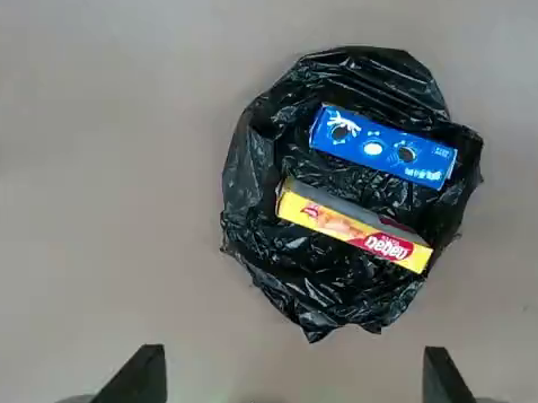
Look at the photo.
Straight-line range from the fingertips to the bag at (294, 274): 44.4 cm.
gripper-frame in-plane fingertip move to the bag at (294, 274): Left by 3.3 cm, down by 9.1 cm.
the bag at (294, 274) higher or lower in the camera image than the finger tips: Higher.
